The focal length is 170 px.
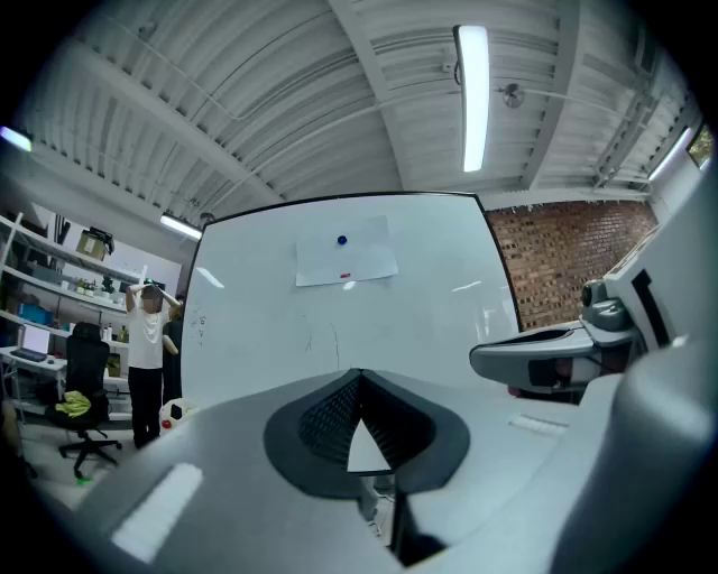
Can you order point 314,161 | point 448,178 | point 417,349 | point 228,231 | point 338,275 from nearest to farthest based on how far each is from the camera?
point 417,349 → point 338,275 → point 228,231 → point 314,161 → point 448,178

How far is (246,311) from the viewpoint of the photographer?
459 mm

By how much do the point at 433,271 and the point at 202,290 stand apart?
788 mm

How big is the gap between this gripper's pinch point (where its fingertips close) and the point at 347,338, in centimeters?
33.0

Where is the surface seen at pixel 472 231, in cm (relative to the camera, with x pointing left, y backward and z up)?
(-39.4, -50.6, 19.0)

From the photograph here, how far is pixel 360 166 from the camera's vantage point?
5.166 ft

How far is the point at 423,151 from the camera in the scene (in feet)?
4.545

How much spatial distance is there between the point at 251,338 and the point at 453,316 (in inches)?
22.82

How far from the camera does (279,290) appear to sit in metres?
0.472

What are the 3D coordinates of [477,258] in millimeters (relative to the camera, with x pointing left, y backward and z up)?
(-383, -478, 90)

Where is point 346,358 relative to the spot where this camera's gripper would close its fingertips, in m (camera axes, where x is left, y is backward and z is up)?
(0.040, -0.303, -0.131)

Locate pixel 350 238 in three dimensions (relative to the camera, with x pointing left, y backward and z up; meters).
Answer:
(0.025, -0.510, 0.149)

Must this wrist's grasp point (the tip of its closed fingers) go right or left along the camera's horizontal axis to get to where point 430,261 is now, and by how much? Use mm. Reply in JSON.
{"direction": "right", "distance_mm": 205}

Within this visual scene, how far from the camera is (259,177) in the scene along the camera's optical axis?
152.4cm

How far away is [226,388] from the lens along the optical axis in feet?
1.288

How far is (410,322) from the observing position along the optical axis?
432 mm

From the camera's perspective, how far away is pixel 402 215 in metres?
0.528

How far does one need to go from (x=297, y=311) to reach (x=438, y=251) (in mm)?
451

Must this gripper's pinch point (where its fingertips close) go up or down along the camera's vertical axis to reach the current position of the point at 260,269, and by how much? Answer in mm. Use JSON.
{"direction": "up", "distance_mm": 107}

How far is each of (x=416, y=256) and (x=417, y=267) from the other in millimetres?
36

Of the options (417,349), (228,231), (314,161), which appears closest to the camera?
(417,349)

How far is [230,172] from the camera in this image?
1.207 m

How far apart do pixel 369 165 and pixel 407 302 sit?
1730mm

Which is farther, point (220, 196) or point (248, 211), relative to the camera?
point (220, 196)

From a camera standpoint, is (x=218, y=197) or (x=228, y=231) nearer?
(x=228, y=231)

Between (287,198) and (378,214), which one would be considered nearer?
(378,214)

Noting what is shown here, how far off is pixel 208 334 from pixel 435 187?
2.479 m
